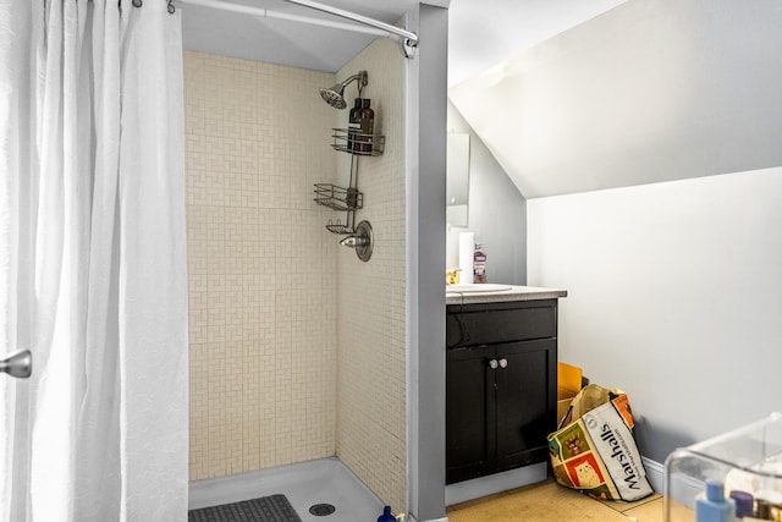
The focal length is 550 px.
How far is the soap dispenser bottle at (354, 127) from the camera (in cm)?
235.9
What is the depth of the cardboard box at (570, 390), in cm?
306.6
